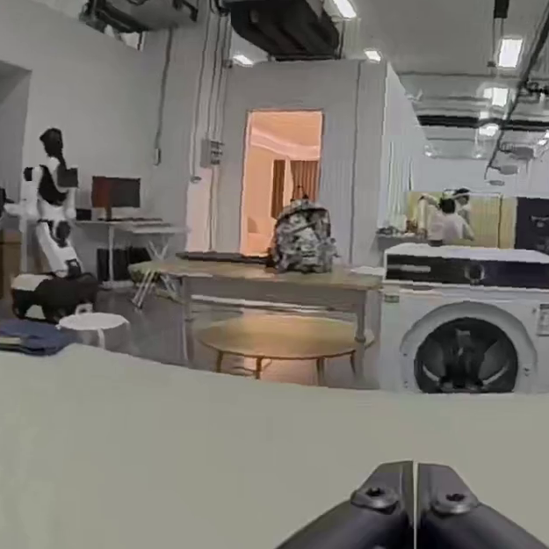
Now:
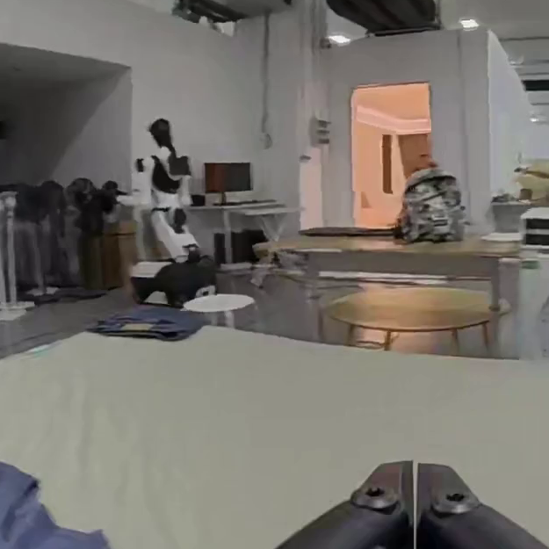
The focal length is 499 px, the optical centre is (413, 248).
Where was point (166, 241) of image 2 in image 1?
[49, 254]
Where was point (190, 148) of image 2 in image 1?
[80, 159]
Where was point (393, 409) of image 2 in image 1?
[238, 432]
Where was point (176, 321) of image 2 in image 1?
[46, 337]
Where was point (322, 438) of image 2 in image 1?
[166, 456]
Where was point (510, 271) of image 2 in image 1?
[375, 305]
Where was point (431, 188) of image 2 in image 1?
[303, 219]
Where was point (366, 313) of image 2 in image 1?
[238, 339]
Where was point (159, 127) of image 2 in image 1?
[51, 136]
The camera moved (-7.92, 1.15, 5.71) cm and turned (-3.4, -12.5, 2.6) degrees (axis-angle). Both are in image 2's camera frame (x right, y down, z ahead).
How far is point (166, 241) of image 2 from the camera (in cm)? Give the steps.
Match in image 1: (49, 254)
Lens distortion: too large to triangulate
Estimated depth ≈ 382.3 cm
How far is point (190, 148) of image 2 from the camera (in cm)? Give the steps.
Match in image 1: (80, 159)
Lens distortion: too large to triangulate
Estimated depth ≈ 554.5 cm
